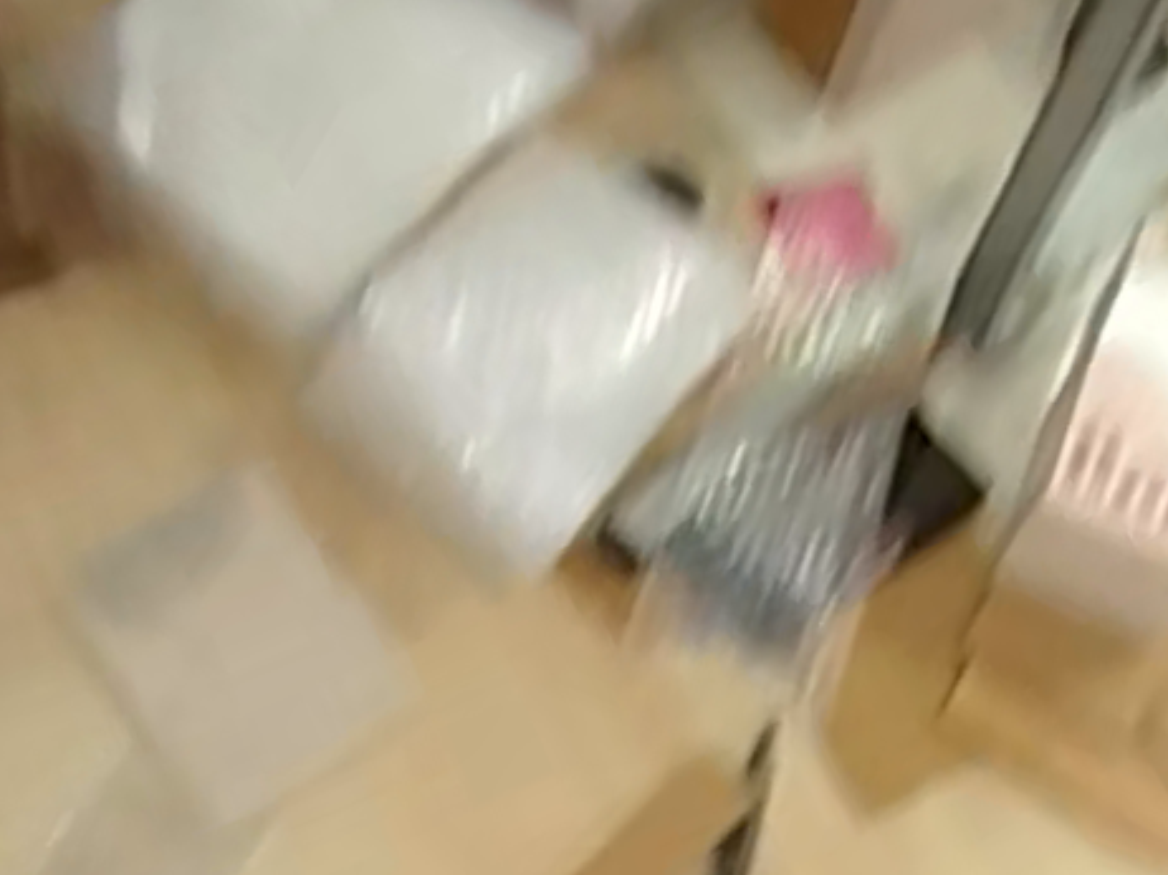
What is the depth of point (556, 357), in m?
0.81
